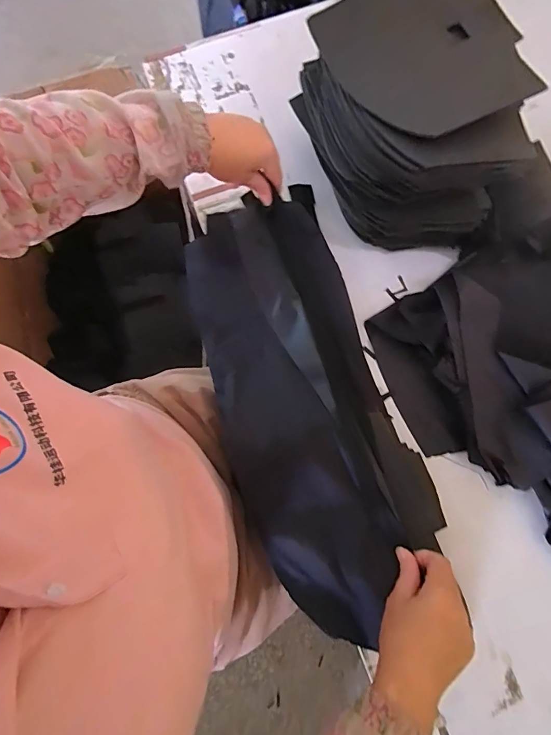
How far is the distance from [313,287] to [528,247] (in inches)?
11.20

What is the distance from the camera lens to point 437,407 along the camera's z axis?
0.520m

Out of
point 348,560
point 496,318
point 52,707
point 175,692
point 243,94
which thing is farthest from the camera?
point 243,94

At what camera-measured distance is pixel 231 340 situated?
0.546m

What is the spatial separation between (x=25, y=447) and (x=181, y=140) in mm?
306

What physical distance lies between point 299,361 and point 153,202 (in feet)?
2.716

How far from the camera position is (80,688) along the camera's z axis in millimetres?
208

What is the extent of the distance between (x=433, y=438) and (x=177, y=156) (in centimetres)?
43.2

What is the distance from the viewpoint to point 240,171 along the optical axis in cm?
44.4

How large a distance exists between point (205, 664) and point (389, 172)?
0.489m

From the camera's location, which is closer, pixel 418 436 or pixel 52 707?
pixel 52 707

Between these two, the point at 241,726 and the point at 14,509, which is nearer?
the point at 14,509

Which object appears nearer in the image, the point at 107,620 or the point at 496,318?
the point at 107,620

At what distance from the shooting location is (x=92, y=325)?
104.8cm

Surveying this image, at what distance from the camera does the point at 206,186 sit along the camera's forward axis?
23.67 inches

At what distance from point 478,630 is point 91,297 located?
103.9 cm

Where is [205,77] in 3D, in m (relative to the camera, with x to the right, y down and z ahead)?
(-0.109, -0.451, 0.630)

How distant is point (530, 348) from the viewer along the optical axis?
47.6cm

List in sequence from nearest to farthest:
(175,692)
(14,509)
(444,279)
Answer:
(14,509) < (175,692) < (444,279)

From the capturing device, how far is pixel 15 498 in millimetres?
228

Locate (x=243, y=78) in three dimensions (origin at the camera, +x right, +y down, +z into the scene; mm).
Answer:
(-50, -455, 636)

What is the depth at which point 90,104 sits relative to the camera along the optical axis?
1.161ft

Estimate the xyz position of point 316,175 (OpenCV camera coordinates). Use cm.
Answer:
(6.0, -27.7, 58.6)
